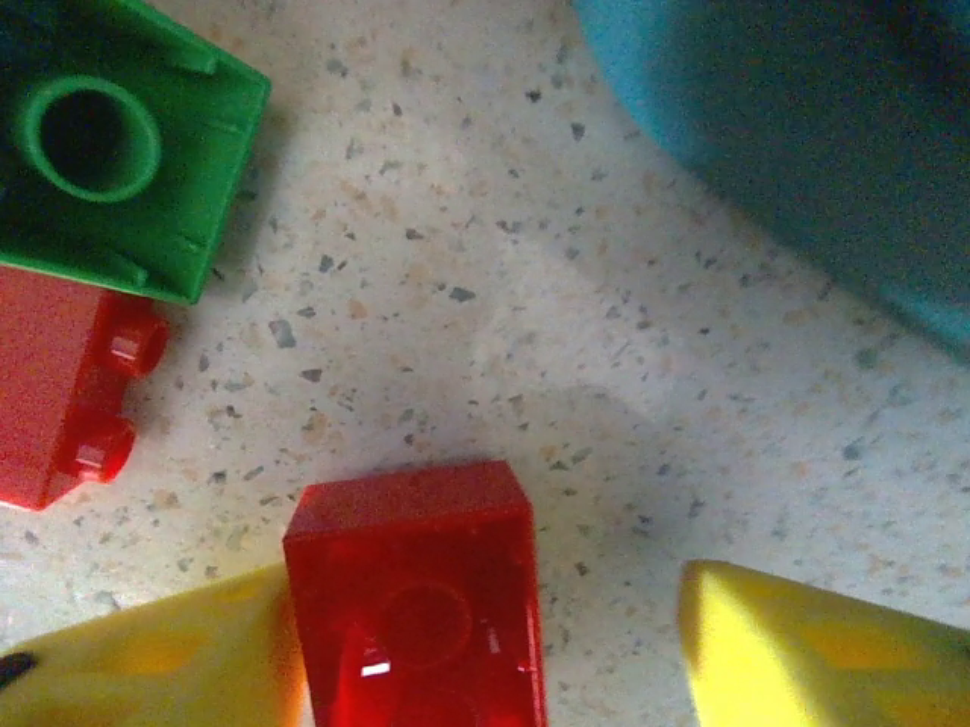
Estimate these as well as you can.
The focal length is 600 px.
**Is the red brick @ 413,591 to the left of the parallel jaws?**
yes

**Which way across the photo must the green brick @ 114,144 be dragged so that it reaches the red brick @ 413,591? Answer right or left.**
right

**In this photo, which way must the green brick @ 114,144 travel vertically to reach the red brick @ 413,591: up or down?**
down

